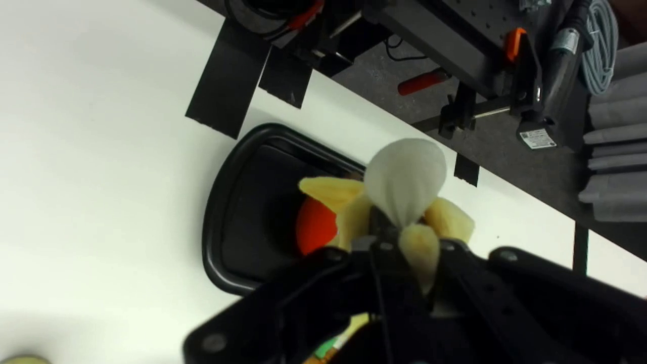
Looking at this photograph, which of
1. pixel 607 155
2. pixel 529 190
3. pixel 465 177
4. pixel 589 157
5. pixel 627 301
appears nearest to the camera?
pixel 627 301

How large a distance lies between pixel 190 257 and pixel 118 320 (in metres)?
0.07

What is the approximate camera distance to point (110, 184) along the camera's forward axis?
0.945 feet

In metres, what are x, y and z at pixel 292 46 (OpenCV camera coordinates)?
(-0.032, -0.138, 0.376)

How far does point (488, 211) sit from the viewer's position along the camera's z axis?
52.8 centimetres

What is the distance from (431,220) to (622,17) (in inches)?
126.37

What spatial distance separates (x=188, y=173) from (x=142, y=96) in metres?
0.07

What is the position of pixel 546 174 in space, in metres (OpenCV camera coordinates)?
(1.185, -0.047, 1.988)

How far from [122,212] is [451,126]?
15.16 inches

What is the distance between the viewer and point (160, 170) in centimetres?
30.7

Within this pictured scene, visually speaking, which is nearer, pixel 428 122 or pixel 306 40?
pixel 306 40

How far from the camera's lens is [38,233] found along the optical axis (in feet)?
0.86

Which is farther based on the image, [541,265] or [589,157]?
[589,157]

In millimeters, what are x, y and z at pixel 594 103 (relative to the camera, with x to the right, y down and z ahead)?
(1562, -458, 2153)

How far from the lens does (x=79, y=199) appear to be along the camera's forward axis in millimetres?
277

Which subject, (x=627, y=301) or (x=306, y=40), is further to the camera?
(x=306, y=40)

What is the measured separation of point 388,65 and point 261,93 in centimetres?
128.8

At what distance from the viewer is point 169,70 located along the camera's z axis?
1.033 feet

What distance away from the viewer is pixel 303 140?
0.35 m

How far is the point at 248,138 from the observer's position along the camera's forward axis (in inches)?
13.00

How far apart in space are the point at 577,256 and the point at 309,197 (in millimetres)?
561

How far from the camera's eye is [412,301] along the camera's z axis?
0.09 m

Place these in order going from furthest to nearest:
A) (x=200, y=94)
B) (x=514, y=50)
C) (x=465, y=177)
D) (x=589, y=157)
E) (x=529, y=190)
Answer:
1. (x=589, y=157)
2. (x=529, y=190)
3. (x=465, y=177)
4. (x=514, y=50)
5. (x=200, y=94)
